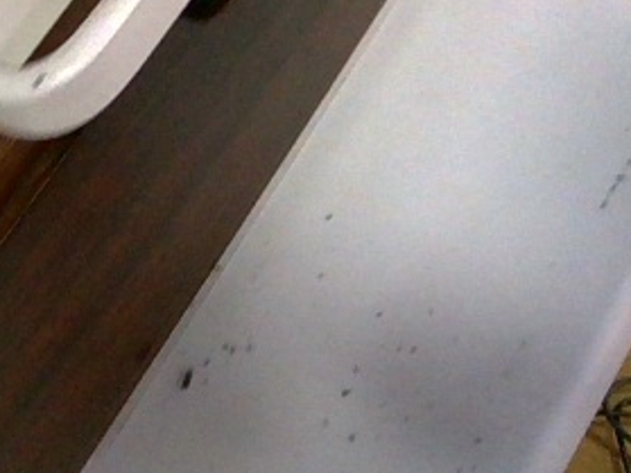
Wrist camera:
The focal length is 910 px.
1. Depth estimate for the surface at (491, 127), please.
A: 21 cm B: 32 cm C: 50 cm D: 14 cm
B
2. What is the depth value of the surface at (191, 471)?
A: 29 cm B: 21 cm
A
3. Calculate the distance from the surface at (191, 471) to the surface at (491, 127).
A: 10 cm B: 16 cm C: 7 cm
B
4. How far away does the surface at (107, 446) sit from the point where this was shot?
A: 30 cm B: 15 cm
A
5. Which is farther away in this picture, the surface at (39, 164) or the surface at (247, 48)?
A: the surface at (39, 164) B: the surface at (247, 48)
B
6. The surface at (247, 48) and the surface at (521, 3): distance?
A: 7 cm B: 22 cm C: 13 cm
C
